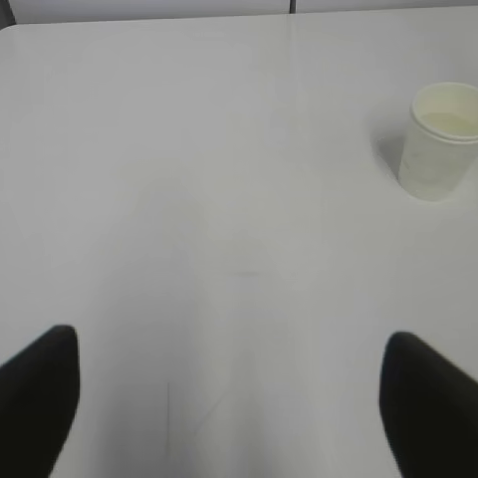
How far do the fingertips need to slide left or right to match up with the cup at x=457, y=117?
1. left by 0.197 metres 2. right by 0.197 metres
2. right by 0.197 metres

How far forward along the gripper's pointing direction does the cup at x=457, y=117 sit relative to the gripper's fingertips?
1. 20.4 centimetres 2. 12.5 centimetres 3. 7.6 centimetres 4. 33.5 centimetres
4. 33.5 centimetres

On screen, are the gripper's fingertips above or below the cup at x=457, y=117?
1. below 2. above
1. below

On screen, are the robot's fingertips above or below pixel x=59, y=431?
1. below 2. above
2. above

